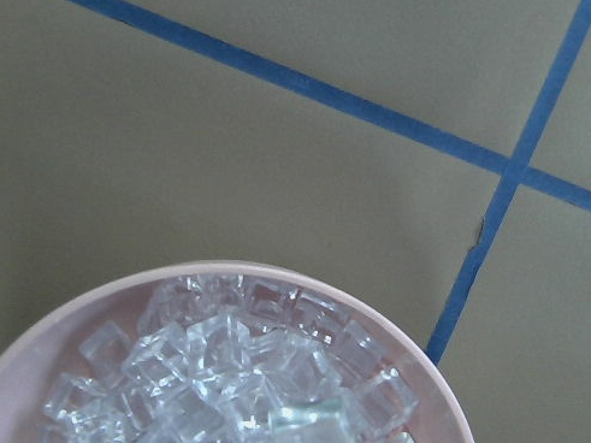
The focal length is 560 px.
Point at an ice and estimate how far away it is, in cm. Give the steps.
Pixel: (105, 349)
Edge pixels: (93, 370), (127, 335)
Size in pixels = sqrt((127 - 93)^2 + (370 - 335)^2) = 49 px
Actual size ≈ 2.2 cm
Distance = focal length * actual size / size in pixels = 560 * 2.2 / 49 = 25.1 cm
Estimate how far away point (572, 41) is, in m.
0.283
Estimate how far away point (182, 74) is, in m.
0.277
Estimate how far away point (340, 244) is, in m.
0.293
